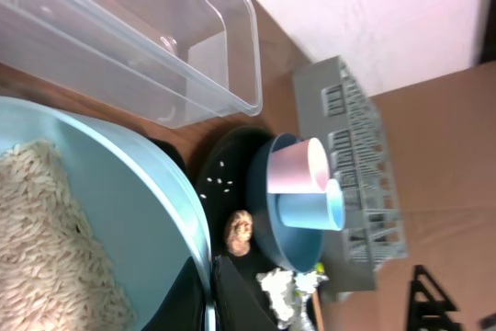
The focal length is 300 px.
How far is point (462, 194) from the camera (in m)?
0.860
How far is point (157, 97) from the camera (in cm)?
24.1
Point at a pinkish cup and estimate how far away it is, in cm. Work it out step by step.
Position in the image: (299, 165)
Endpoints: (297, 144), (298, 193)
Size in the image = √((298 − 297)² + (193 − 144)²) = 49 px
Physical size ≈ 6.6 cm
Depth = focal length × physical size ÷ size in the image = 300 × 6.6 ÷ 49 = 40.4 cm
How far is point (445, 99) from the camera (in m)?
0.914
